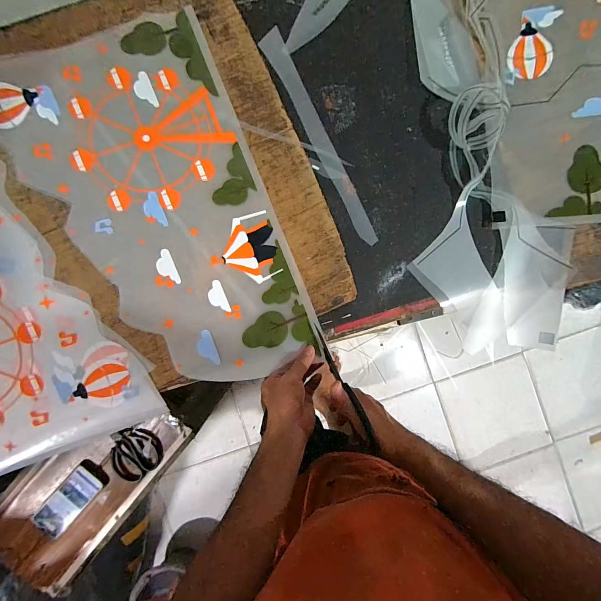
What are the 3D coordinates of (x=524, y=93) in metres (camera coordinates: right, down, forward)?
(0.370, -0.342, 0.504)

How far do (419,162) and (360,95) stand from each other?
14.8 centimetres

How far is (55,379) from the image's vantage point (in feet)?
1.559

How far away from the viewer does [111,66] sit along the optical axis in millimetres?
480

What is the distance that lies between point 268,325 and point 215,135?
31.9 cm

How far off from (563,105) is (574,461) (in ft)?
4.788

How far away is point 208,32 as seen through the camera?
0.491 m

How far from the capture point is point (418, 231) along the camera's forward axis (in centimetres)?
51.0

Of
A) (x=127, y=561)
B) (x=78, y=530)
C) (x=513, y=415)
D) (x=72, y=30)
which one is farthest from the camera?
(x=513, y=415)

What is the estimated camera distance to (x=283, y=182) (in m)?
0.499

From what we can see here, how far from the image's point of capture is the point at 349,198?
507 millimetres

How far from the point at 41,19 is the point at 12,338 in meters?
0.486

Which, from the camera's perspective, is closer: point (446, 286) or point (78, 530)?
point (446, 286)

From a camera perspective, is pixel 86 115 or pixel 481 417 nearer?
pixel 86 115

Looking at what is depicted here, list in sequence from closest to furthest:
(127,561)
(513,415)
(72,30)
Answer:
1. (72,30)
2. (127,561)
3. (513,415)

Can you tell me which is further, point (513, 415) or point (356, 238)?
point (513, 415)

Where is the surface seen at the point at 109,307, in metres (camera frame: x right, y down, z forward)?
(-0.302, 0.010, 0.480)

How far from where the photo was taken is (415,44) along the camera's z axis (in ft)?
1.647

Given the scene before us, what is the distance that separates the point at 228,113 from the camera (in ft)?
1.615

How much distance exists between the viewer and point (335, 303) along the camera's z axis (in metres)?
0.499

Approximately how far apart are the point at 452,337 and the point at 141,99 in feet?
4.132

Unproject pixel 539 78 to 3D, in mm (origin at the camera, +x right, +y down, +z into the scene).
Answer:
(391, -363, 498)

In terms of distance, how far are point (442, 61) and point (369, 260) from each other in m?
0.352
